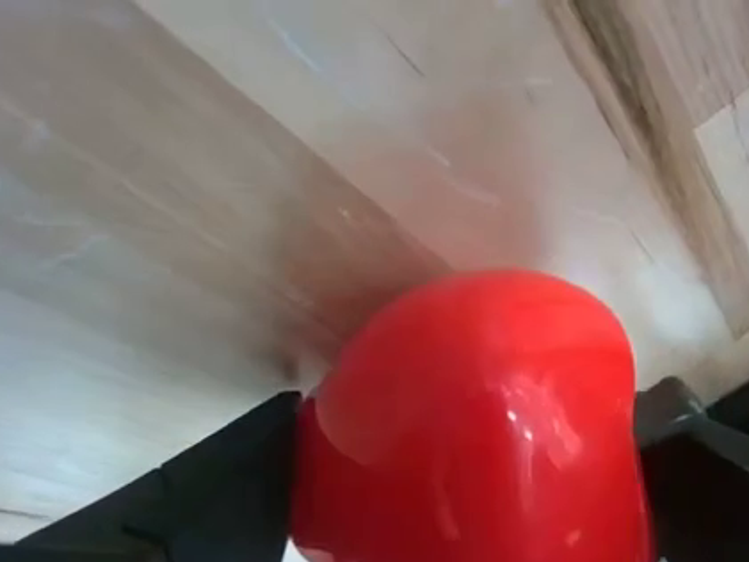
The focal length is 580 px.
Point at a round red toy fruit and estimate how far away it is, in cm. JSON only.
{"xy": [472, 513], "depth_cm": 7.7}
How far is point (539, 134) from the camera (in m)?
0.087
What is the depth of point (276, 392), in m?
0.110
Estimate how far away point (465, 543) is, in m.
0.078
